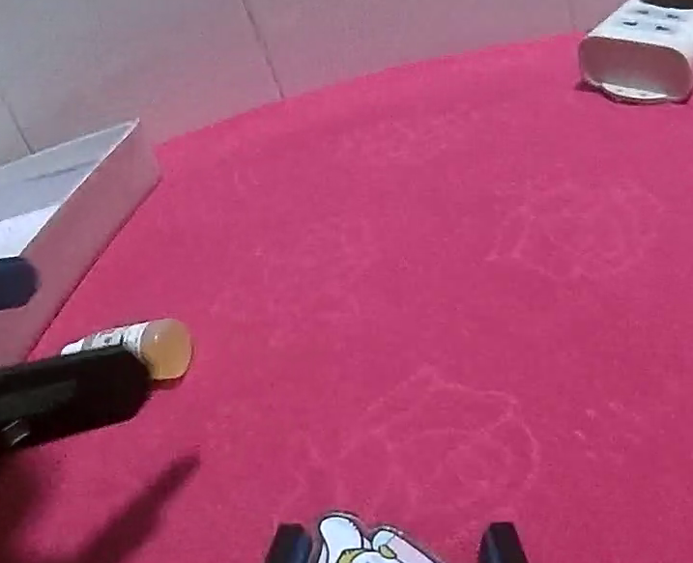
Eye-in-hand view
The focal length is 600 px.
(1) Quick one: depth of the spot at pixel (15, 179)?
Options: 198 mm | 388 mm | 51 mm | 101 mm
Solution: 388 mm
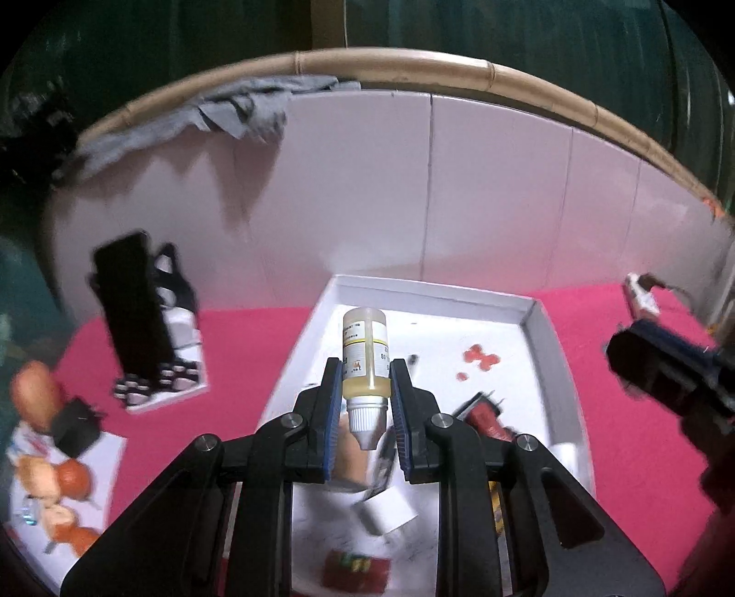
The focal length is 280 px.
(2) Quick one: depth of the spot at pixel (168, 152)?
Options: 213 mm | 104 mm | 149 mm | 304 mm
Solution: 213 mm
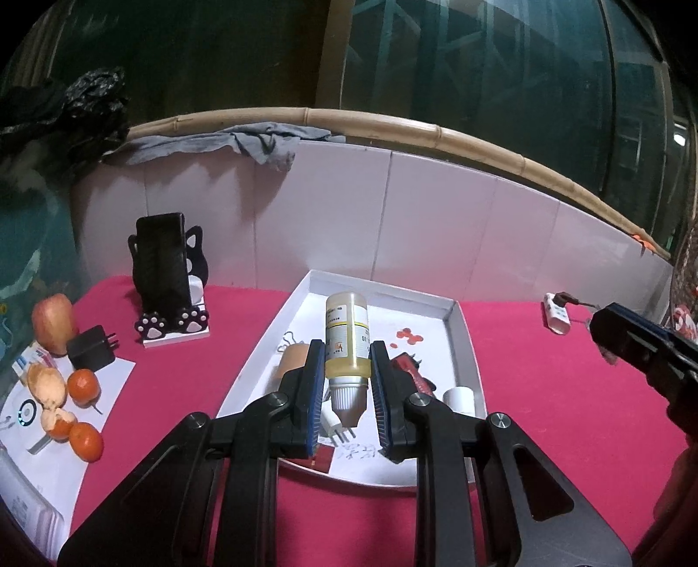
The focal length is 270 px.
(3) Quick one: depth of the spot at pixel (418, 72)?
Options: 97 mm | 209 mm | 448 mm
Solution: 448 mm
